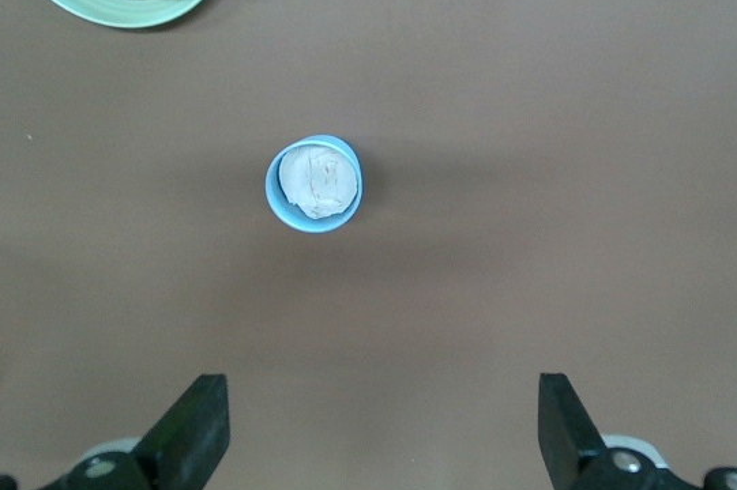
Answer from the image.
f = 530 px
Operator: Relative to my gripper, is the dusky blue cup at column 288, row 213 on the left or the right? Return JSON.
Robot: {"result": "left"}
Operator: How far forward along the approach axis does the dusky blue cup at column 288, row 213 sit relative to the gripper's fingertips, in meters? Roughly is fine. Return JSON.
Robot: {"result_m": 0.29}
